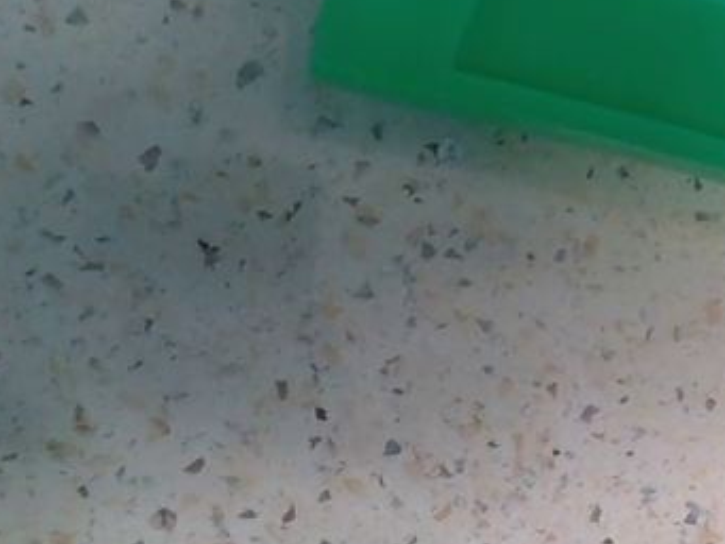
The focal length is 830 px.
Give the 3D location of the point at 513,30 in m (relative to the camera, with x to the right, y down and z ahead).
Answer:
(0.017, -0.027, 0.094)

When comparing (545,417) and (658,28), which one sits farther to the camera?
(545,417)

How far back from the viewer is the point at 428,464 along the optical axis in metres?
0.134

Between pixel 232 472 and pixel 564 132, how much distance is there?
7.1cm

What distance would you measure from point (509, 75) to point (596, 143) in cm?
1.8

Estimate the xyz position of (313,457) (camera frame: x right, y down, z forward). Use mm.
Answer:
(-8, 29, 131)

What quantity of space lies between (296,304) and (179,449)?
0.028 m

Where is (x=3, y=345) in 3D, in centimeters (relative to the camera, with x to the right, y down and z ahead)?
(-5.0, 1.1, 12.4)

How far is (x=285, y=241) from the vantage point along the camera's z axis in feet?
0.425

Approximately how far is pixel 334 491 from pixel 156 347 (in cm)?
3.5

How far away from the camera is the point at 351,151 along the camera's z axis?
130mm

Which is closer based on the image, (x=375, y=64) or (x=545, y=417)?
(x=375, y=64)

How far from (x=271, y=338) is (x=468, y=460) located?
3.8 centimetres

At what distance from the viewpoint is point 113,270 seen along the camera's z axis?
0.412ft

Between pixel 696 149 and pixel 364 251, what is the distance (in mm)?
52

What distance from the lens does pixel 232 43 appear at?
0.127m

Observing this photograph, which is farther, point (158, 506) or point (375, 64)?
point (158, 506)

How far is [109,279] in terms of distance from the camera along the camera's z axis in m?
0.126

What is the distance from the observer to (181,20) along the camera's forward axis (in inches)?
4.96

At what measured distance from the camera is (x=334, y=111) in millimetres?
130

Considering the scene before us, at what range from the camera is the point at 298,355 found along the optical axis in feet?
0.428
